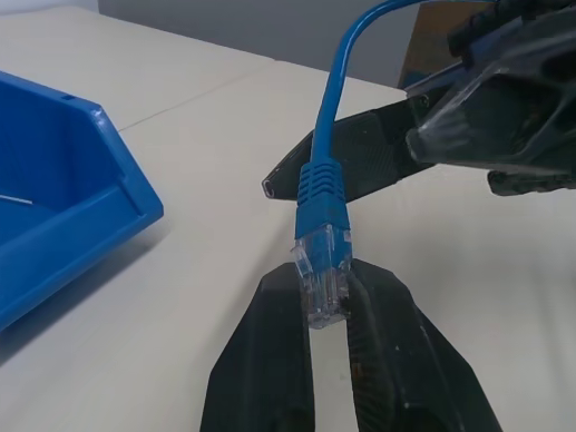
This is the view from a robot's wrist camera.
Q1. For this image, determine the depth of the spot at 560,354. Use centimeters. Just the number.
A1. 23

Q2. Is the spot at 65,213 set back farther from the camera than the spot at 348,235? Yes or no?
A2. yes

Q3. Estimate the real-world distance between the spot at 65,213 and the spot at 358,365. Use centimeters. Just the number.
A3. 17

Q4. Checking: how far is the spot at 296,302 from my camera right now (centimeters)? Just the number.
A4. 8

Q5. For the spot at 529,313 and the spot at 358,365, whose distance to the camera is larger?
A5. spot at 529,313

